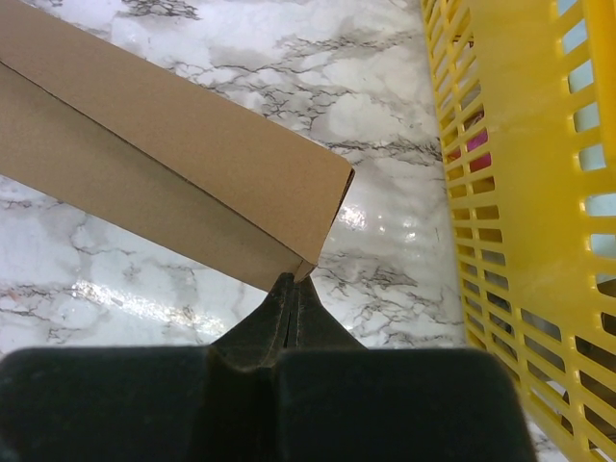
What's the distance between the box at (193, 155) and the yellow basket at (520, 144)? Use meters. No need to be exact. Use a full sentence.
The box at (193, 155) and the yellow basket at (520, 144) sit about 0.16 m from each other.
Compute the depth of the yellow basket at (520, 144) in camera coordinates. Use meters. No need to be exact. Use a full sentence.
By my estimate, the yellow basket at (520, 144) is 0.19 m from the camera.
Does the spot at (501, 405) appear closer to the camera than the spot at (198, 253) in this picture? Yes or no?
Yes
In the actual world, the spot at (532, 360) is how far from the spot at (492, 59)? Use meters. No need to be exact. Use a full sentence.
The actual distance between the spot at (532, 360) and the spot at (492, 59) is close to 0.17 m.
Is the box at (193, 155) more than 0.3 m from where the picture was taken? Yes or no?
No
